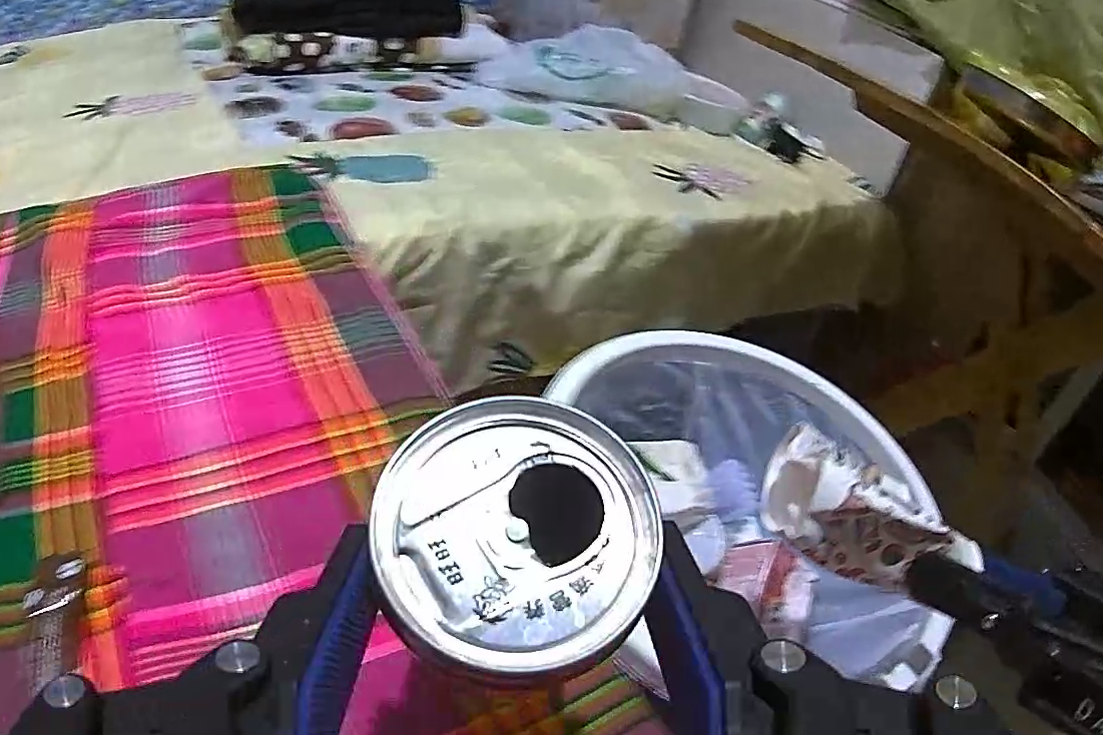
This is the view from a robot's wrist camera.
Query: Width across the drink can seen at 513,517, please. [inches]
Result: 2.0 in
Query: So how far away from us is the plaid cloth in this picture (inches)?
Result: 10.3 in
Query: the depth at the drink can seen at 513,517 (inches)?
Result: 4.1 in
